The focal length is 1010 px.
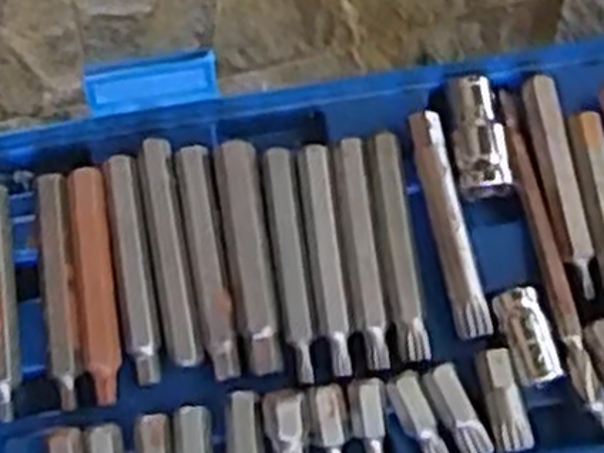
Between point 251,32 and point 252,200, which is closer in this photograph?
point 252,200

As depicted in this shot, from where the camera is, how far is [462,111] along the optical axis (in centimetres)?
33.6

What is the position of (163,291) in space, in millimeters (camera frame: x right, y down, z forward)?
(-43, 20, 313)

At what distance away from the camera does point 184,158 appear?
1.065 ft

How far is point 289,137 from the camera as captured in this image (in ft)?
1.14

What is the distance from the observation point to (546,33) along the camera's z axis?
0.38 metres

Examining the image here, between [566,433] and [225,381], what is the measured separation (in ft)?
0.34

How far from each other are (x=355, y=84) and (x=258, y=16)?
0.06 m

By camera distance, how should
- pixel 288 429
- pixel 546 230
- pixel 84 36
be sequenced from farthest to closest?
pixel 84 36, pixel 546 230, pixel 288 429

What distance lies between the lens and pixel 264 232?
1.053 ft

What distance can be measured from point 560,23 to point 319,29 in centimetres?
8.9

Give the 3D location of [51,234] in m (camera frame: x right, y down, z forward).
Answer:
(-0.078, 0.002, 0.314)

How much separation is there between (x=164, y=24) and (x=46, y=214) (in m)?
0.10

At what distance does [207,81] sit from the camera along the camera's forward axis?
33.1 centimetres

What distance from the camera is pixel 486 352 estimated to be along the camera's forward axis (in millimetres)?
310

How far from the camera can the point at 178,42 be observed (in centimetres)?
37.4

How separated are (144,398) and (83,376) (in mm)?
20

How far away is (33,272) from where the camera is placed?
1.053 ft

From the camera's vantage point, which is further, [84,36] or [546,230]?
[84,36]

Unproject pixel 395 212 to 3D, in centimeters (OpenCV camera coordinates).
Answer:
(2.9, -0.4, 32.2)

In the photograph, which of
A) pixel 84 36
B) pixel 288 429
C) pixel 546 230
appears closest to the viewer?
pixel 288 429
